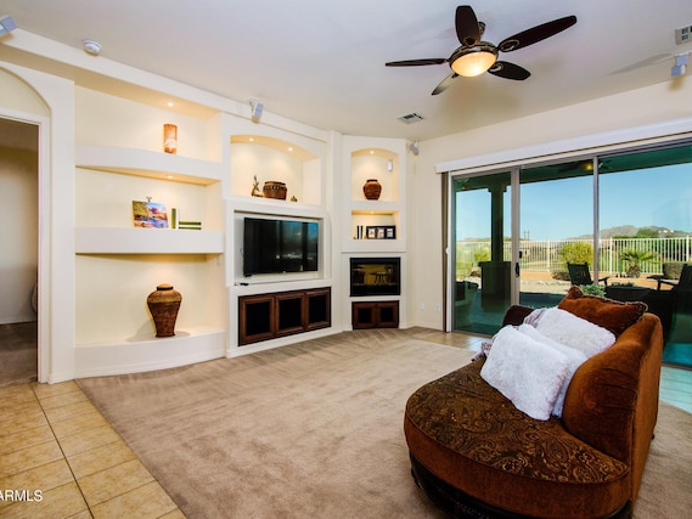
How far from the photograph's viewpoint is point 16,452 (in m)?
2.12

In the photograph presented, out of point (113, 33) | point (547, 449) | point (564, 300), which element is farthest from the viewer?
point (113, 33)

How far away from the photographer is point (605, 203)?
13.6ft

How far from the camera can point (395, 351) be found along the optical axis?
4.23 m

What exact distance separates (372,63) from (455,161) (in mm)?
2346

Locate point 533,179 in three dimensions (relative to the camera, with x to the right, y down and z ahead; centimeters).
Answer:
(250, -107, 469)

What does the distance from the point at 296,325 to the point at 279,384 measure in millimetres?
1584

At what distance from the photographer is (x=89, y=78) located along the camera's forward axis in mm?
3341

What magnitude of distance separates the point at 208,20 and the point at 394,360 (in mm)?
3572

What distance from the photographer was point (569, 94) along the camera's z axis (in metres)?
3.97

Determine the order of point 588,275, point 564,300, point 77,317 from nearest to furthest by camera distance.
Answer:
1. point 564,300
2. point 77,317
3. point 588,275

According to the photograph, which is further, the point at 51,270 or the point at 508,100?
the point at 508,100

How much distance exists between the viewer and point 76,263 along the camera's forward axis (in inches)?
137

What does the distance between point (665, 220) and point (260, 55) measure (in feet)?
14.8

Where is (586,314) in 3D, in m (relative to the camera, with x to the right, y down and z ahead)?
(1.47, 0.33, 2.15)

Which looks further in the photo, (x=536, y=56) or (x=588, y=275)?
(x=588, y=275)

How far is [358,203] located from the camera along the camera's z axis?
5496 mm

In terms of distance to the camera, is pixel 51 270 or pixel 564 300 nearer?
pixel 564 300

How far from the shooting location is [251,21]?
2758 millimetres

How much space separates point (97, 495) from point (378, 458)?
146cm

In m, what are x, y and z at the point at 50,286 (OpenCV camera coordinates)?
(-2.70, 0.25, 3.23)

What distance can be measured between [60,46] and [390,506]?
4.25 m

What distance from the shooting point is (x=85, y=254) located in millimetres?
3560
